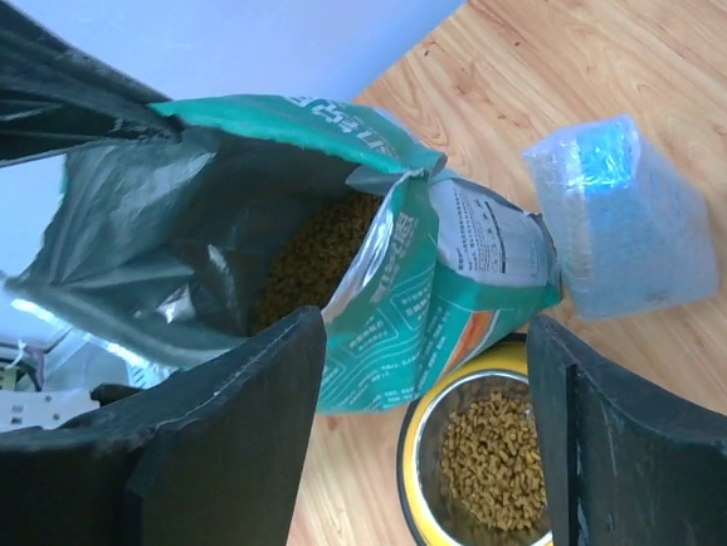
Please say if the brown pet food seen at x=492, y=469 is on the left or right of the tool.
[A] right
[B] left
A
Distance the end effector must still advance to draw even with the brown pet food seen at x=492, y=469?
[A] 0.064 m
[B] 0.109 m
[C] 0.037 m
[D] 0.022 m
A
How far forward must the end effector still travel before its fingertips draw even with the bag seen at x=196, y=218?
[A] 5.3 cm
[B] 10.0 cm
B
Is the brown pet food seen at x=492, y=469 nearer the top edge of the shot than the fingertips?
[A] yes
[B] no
B
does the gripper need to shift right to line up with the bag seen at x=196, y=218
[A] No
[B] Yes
A
